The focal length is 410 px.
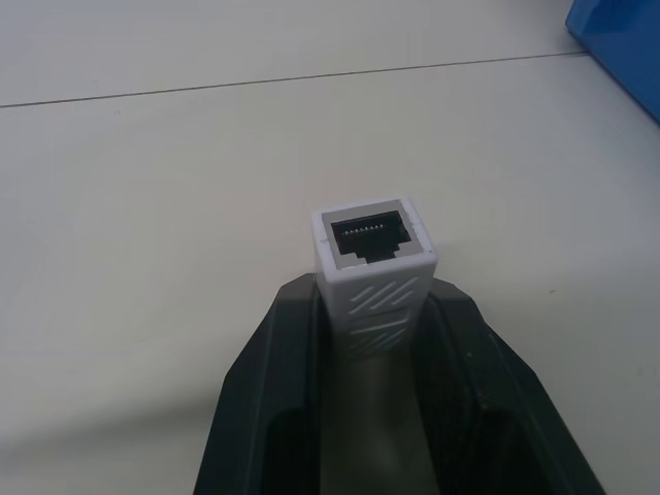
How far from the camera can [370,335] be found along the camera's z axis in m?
0.08

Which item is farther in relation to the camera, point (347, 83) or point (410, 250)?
point (347, 83)

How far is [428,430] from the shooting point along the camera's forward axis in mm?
77

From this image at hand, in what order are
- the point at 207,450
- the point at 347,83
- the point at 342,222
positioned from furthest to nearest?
the point at 347,83 > the point at 342,222 > the point at 207,450

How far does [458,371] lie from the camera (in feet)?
0.21

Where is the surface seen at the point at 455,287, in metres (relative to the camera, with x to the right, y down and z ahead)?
(0.025, 0.008, 0.082)

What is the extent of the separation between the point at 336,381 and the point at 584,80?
164mm

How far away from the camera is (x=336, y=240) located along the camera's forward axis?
0.248 ft

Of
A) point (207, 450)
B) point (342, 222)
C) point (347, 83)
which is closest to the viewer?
point (207, 450)

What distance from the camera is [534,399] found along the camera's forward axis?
6.1cm

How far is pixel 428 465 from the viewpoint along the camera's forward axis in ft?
0.26

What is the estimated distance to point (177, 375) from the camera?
8.8 cm

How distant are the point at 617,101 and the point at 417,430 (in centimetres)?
15.6

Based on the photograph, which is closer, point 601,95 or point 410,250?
point 410,250

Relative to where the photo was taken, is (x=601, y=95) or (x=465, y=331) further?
(x=601, y=95)

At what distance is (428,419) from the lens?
0.08 metres

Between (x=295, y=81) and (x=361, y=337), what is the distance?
117 mm

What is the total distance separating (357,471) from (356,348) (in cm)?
2.4

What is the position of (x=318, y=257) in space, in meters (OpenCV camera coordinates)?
(-0.002, 0.002, 0.076)

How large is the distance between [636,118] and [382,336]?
0.14m

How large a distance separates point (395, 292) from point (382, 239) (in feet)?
0.03

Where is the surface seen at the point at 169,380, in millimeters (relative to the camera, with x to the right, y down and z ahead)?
(-35, 29, 88)

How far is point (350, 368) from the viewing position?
90mm
